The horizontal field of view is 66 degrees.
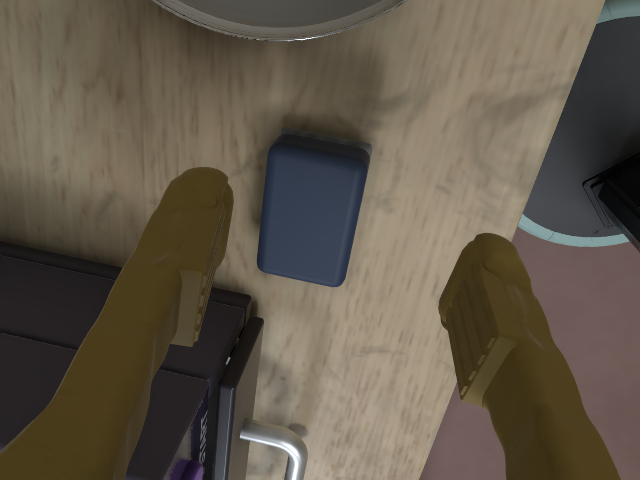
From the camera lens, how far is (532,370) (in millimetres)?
97

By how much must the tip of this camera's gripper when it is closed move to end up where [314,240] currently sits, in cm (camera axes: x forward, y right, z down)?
(6.6, -0.8, -0.3)

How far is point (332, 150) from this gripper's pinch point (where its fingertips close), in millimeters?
66

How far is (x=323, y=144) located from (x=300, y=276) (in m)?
0.057

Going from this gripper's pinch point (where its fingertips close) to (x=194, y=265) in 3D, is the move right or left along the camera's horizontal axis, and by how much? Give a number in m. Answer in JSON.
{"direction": "left", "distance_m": 0.031}

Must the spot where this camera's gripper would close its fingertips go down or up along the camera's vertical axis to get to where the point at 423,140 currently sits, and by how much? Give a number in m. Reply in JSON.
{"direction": "up", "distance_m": 0.044}

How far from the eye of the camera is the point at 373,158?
0.687ft

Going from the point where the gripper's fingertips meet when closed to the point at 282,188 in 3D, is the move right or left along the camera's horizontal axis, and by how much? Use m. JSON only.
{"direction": "left", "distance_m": 0.021}

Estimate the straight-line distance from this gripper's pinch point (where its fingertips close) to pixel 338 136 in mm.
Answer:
86

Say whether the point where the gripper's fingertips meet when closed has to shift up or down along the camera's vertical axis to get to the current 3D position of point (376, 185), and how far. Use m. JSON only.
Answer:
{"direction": "up", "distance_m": 0.027}

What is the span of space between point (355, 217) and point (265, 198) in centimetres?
3.7

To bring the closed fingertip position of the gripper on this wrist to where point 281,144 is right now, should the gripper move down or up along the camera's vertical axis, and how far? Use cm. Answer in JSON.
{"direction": "up", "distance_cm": 4.0}

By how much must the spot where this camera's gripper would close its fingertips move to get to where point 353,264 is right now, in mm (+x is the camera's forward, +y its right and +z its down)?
(99, 10, 9)

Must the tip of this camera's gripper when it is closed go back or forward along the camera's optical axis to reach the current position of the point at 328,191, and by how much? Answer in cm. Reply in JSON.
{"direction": "forward", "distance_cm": 5.5}

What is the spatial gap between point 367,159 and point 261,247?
0.190 feet

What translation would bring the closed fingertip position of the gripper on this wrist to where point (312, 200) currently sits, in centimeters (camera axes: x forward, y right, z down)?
(5.7, -0.9, -1.8)

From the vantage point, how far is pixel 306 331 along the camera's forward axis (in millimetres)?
258

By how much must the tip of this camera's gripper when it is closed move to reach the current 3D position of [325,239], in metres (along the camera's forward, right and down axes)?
(0.065, -0.004, -0.003)

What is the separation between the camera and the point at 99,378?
71mm

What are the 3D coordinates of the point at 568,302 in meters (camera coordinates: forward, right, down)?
(1.187, 0.604, 0.152)
